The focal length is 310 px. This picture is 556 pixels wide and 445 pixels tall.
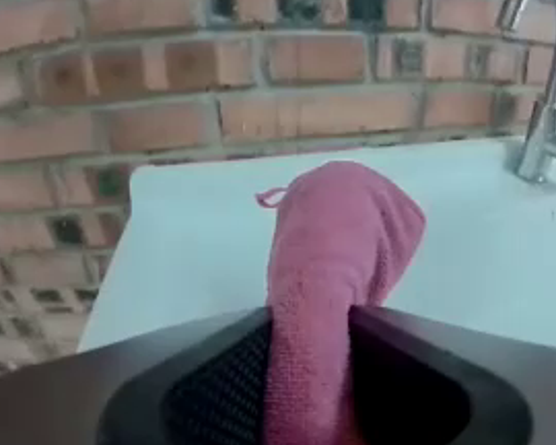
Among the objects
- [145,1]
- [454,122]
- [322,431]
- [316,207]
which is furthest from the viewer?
[454,122]

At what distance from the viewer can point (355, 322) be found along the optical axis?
0.10 metres

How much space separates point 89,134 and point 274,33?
0.22 metres

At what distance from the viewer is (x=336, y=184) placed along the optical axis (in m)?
0.12

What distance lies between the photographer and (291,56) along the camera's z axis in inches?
11.32

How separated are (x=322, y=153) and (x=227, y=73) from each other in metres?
0.14

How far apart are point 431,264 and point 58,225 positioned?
427 mm

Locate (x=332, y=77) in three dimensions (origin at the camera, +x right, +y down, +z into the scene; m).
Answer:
(0.058, -0.155, 0.306)

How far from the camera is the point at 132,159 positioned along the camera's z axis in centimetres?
32.3

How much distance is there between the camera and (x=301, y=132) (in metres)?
0.34

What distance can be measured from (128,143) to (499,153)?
18.85 inches

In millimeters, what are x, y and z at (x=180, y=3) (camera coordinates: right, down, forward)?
(-97, -204, 243)

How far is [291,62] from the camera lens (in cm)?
29.1

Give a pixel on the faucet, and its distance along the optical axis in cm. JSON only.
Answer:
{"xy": [540, 139], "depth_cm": 31.5}

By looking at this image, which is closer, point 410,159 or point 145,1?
point 145,1

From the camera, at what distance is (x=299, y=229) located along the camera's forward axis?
111 mm

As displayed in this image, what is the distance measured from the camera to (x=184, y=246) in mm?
296

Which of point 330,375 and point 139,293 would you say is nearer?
point 330,375
